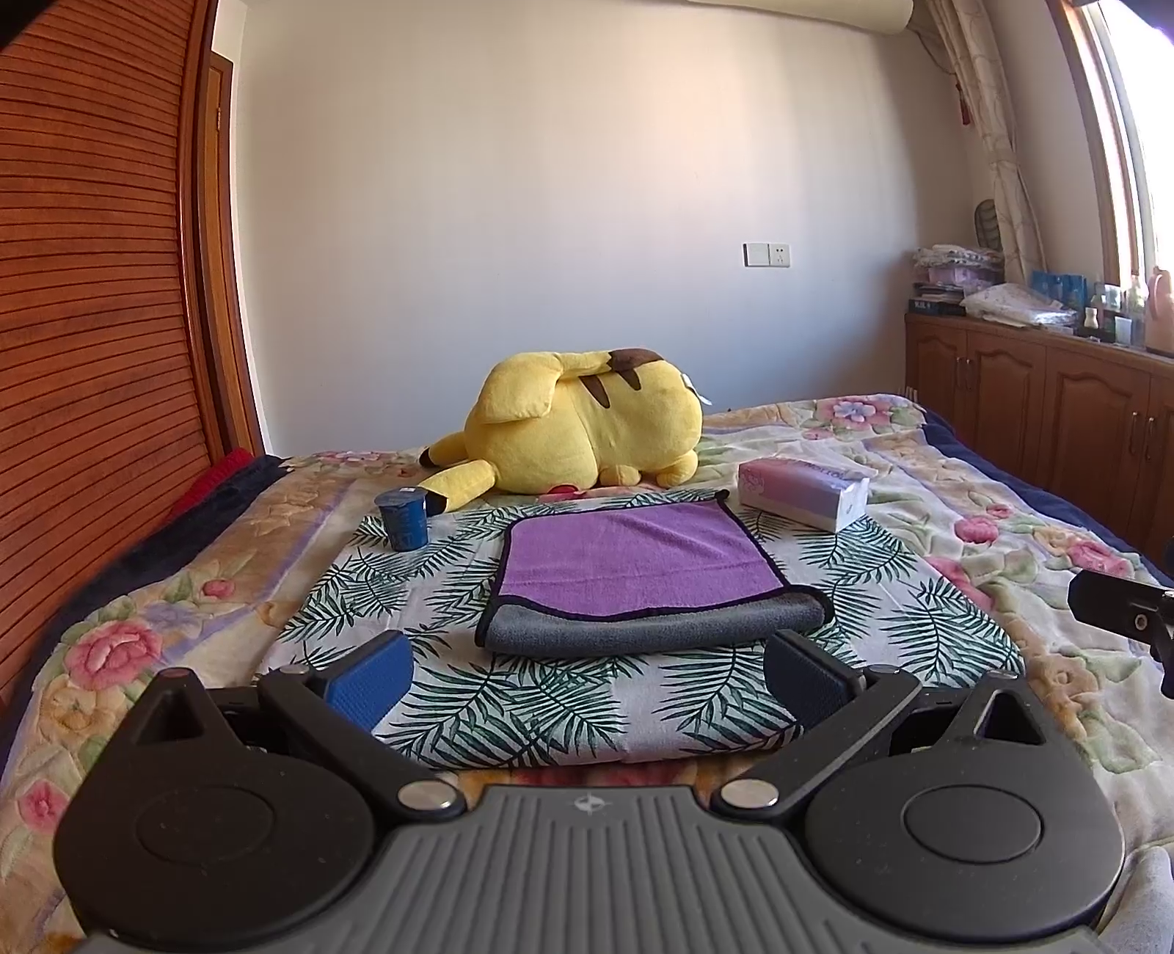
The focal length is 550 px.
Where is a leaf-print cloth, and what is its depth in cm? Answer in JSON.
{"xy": [588, 705], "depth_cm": 37.1}
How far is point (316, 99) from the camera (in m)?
1.388
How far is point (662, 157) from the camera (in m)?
1.574
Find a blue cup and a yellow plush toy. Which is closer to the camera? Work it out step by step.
Blue cup: pixel (402, 519), depth ≈ 63.7 cm
Yellow plush toy: pixel (580, 430), depth ≈ 84.7 cm
Depths: 63.7 < 84.7
Closer to the camera: blue cup
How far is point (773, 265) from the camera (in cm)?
171.9
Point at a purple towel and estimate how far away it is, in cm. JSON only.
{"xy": [632, 562], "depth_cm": 58.0}
